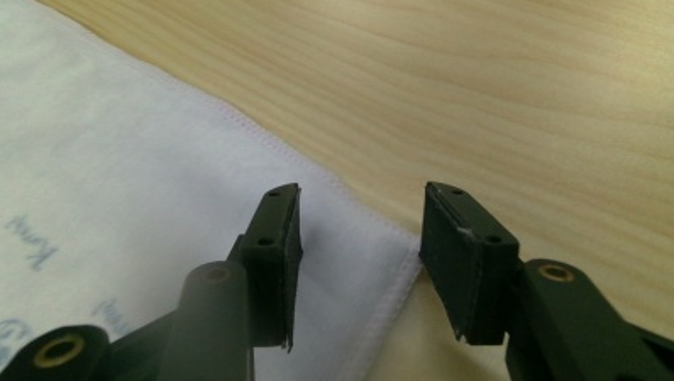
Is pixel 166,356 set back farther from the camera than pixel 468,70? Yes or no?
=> no
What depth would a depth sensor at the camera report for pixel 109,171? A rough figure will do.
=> 0.14 meters
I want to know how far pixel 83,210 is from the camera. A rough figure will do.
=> 0.14 meters
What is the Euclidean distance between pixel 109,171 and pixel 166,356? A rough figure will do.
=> 0.12 meters
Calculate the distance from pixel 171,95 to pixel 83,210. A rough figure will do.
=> 0.06 meters
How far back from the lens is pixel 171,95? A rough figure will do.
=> 0.16 meters
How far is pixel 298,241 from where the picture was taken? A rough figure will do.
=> 0.10 meters
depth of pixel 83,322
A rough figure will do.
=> 0.10 meters
